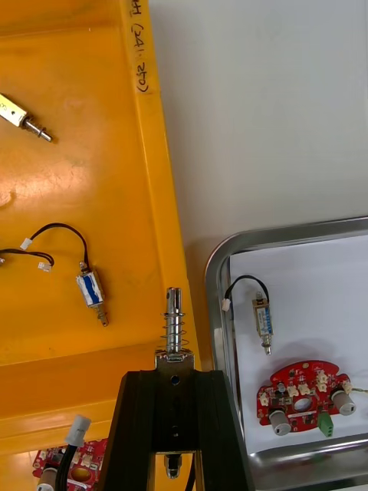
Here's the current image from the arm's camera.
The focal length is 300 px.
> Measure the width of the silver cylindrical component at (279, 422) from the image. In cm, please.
1.5
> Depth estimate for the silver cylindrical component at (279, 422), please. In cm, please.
27.8
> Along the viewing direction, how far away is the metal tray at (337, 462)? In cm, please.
29.2
